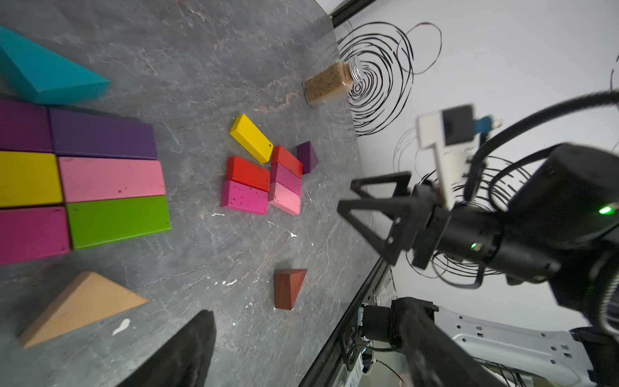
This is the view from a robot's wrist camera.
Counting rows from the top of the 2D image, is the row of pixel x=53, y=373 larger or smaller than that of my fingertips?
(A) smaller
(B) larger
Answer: (B) larger
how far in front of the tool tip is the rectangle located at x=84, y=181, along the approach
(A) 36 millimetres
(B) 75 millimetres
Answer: (B) 75 millimetres
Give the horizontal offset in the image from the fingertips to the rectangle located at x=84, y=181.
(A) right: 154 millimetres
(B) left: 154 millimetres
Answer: (B) left: 154 millimetres
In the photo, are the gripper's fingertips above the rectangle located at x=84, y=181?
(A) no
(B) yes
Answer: (A) no
